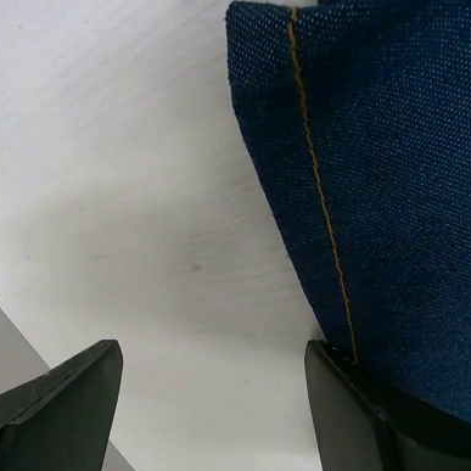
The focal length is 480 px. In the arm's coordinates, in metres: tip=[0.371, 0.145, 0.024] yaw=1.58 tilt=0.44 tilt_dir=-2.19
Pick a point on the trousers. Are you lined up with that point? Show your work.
Trousers: pixel (454, 219)
Where the gripper would land: (225, 326)
Error right in the picture ≈ 0.057 m
Error up in the picture ≈ 0.053 m
Picture right, in the arm's axes = (cos(yaw), sin(yaw)) = (cos(1.58), sin(1.58)) = (-0.009, 1.000)
Picture up, in the arm's axes = (-sin(yaw), cos(yaw)) = (-1.000, -0.009)
Move = error right × picture right + error up × picture up = 0.057 × (-0.009, 1.000) + 0.053 × (-1.000, -0.009) = (-0.054, 0.057) m
New position = tip + move = (0.371, 0.145) + (-0.054, 0.057) = (0.317, 0.202) m
Length of the move = √((-0.054)² + 0.057²) = 0.079 m
Lined up (within 0.02 m)? 0.079 ≥ 0.02, so no
